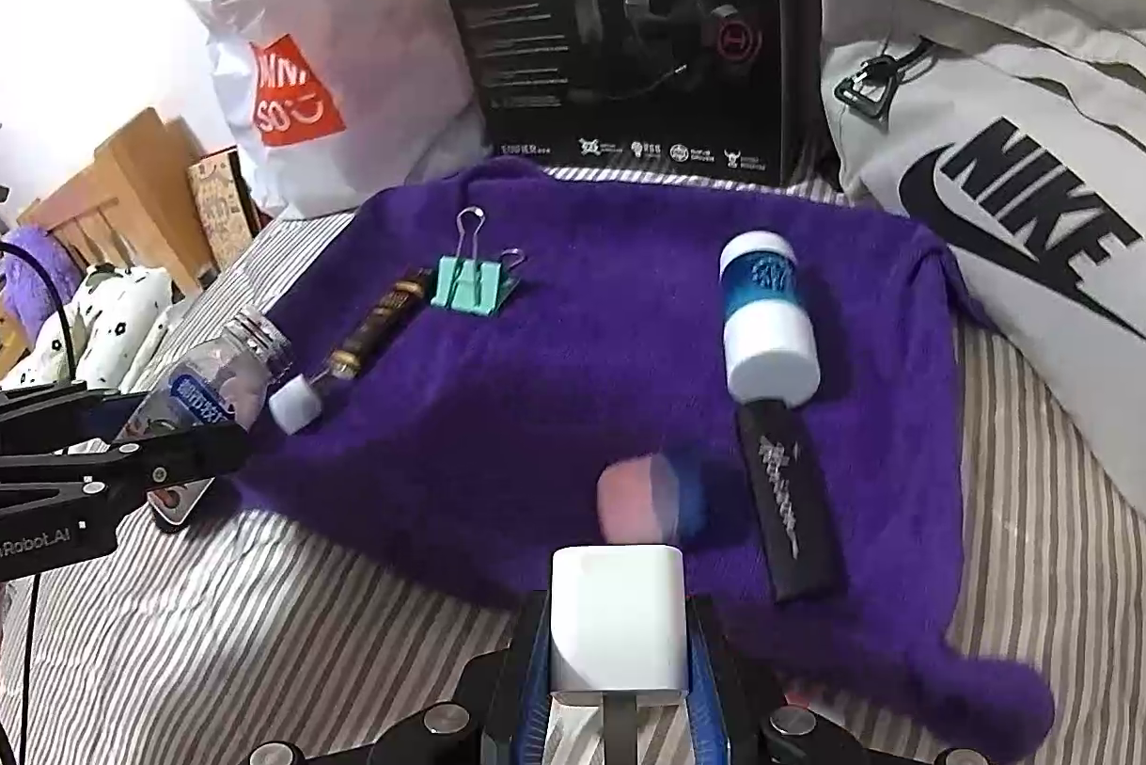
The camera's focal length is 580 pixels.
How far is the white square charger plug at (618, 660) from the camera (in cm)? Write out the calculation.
Real size ≈ 2.4 cm
Edge pixels: (550, 660), (687, 660)
Apparent size = 687 − 550 = 137 px
Distance from the camera = focal length × real size ÷ apparent size = 580 × 2.4 ÷ 137 = 10.2 cm
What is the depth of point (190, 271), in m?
0.694
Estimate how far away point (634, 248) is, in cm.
28.9
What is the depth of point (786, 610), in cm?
17.4
